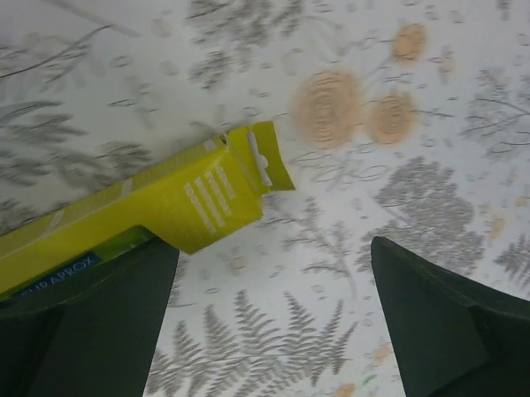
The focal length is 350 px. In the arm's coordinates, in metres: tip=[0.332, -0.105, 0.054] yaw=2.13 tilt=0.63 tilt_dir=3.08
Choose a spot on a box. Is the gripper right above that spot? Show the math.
Box: pixel (149, 216)
Spot straight below the gripper: (246, 212)
Gap right in the image ≈ -0.048 m
Gap up in the image ≈ 0.019 m
Image right, in the arm's axes = (cos(yaw), sin(yaw)) = (cos(2.13), sin(2.13)) = (-0.531, 0.848)
Image up, in the arm's axes = (-sin(yaw), cos(yaw)) = (-0.848, -0.531)
Move = gap right × image right + gap up × image up = -0.048 × (-0.531, 0.848) + 0.019 × (-0.848, -0.531) = (0.009, -0.051) m
New position = tip + move = (0.332, -0.105) + (0.009, -0.051) = (0.341, -0.156) m
Distance to move = √(0.009² + (-0.051)²) = 0.052 m
Lined up (within 0.02 m)? 0.052 ≥ 0.02, so no
